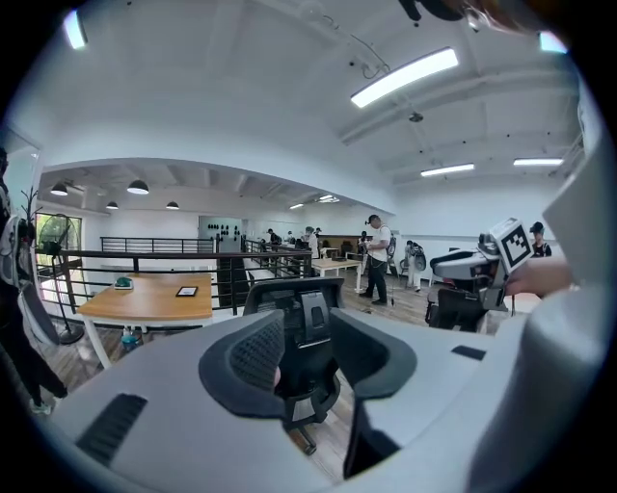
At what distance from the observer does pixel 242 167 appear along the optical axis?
1786 mm

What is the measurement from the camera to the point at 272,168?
6.671 ft

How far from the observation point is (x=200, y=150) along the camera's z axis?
1458 mm

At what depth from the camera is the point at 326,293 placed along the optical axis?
459 millimetres

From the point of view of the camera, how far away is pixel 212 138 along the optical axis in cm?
152.6

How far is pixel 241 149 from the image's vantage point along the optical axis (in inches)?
69.52

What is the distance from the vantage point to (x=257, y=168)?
190.8cm

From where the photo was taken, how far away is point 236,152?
5.674 feet

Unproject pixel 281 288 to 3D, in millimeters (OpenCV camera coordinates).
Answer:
(-69, 135, 406)

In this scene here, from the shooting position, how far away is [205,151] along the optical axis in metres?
1.50
